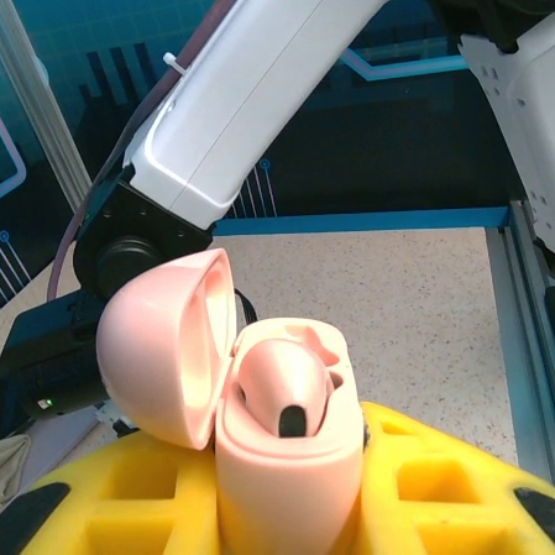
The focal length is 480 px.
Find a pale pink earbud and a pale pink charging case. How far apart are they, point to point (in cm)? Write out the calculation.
Pale pink earbud: at (284, 381), depth ~ 6.0 cm
Pale pink charging case: at (172, 356), depth ~ 5.8 cm
Offset in the image plane ~ 1.4 cm
Depth offset = 6.0 - 5.8 = 0.2 cm
Distance = sqrt(offset in the image plane**2 + depth offset**2) = sqrt(1.4**2 + 0.2**2) = 1.4 cm
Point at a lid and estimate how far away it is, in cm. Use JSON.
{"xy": [166, 333], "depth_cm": 5.9}
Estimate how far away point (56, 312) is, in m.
0.292
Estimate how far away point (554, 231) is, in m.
0.352
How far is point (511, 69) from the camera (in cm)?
26.2
